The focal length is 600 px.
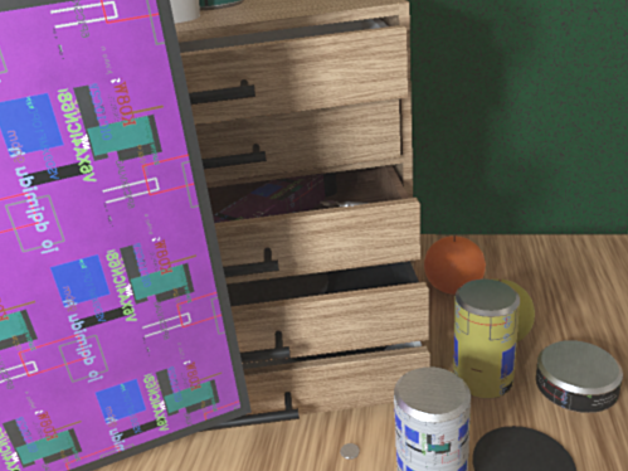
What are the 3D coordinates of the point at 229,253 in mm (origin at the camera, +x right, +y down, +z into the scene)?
(-85, 18, 601)

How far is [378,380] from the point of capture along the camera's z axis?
65.2cm

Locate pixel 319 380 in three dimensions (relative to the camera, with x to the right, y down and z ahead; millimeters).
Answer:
(5, 156, 645)

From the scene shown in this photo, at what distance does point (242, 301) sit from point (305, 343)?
0.126 metres

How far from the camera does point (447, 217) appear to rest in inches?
44.61

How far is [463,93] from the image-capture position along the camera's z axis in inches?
39.86

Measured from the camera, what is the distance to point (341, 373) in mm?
643

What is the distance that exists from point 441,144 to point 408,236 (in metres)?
0.499

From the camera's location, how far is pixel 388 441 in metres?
0.640

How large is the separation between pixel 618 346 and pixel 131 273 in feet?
1.931

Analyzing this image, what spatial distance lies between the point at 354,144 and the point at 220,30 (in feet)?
0.594

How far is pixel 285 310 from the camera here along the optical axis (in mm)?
600

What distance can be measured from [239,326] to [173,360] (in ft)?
0.388

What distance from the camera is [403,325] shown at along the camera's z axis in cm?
62.3

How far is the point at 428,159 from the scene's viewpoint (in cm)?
108.2

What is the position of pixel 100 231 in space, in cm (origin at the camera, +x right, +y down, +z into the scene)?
(-15.3, -0.3, 42.3)

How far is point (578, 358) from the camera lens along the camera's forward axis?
673 mm
